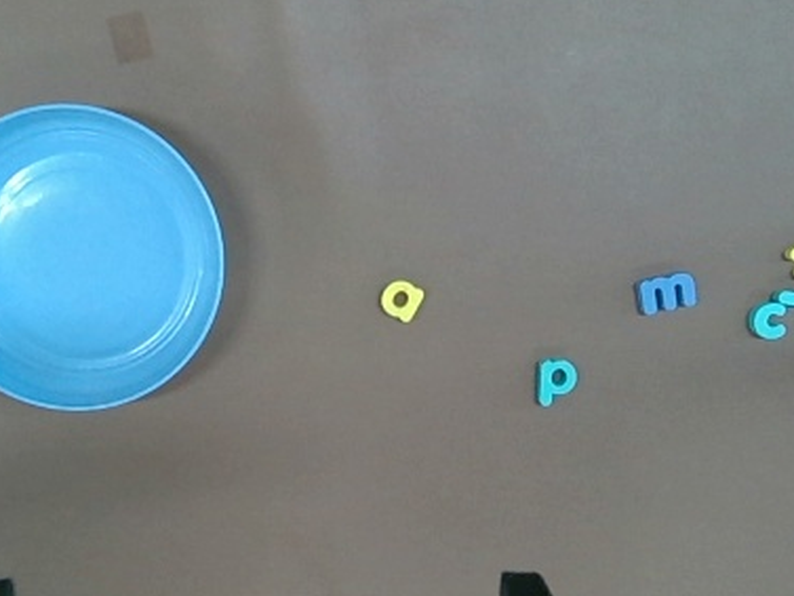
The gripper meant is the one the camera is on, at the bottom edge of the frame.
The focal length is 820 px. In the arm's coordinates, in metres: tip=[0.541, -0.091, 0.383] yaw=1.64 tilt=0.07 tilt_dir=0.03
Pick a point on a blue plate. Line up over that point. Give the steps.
Blue plate: at (66, 241)
Spot straight below the gripper: (300, 283)
Error right in the image ~ -0.154 m
Error up in the image ~ 0.032 m
Image right, in the arm's axes = (cos(yaw), sin(yaw)) = (cos(1.64), sin(1.64)) = (-0.069, 0.998)
Image up, in the arm's axes = (-sin(yaw), cos(yaw)) = (-0.998, -0.069)
Move = error right * image right + error up * image up = -0.154 * (-0.069, 0.998) + 0.032 * (-0.998, -0.069) = (-0.021, -0.156) m
New position = tip + move = (0.541, -0.091) + (-0.021, -0.156) = (0.520, -0.247) m
Length of the move = sqrt((-0.021)**2 + (-0.156)**2) = 0.157 m
Lined up already (within 0.02 m)? 0.157 >= 0.02, so no
